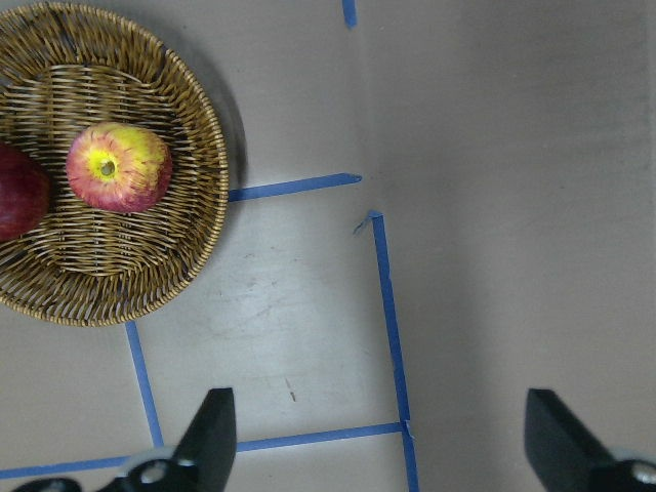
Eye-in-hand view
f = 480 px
<question>i need the depth for pixel (432, 258)
In centimeters, please. Number only.</question>
<answer>42.0</answer>
<question>does pixel (54, 473) exceed 24 cm in distance from the camera</question>
<answer>yep</answer>
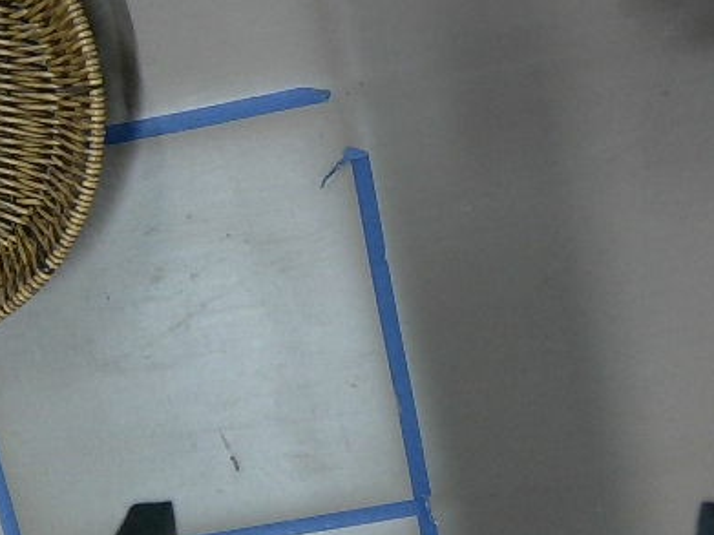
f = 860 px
<question>i need the depth for pixel (318, 13)
In centimeters, please. Number only.</question>
<answer>42.5</answer>
<question>does pixel (391, 123) exceed 20 cm in distance from the camera</question>
<answer>yep</answer>
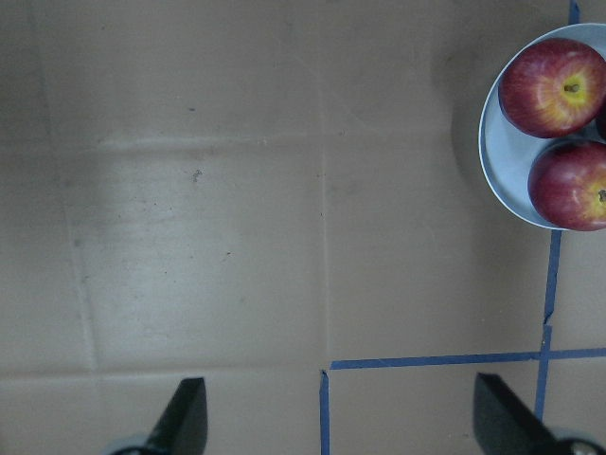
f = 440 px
<question>i need the depth for pixel (519, 409)
In centimeters, please. Number only.</question>
<answer>12.0</answer>
<question>does pixel (63, 407) exceed 69 cm in distance from the camera</question>
<answer>nope</answer>
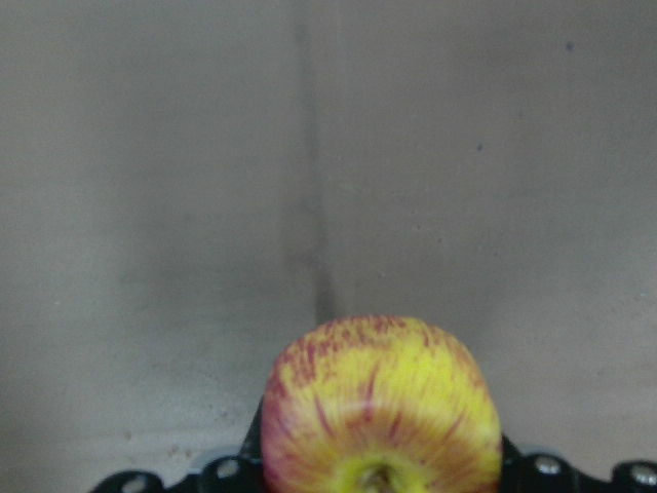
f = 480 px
<question>i need the depth for pixel (271, 224)
In centimeters, please. Number only.</question>
<answer>18.0</answer>
<question>does pixel (479, 304) exceed 30 cm in distance from the camera</question>
<answer>nope</answer>
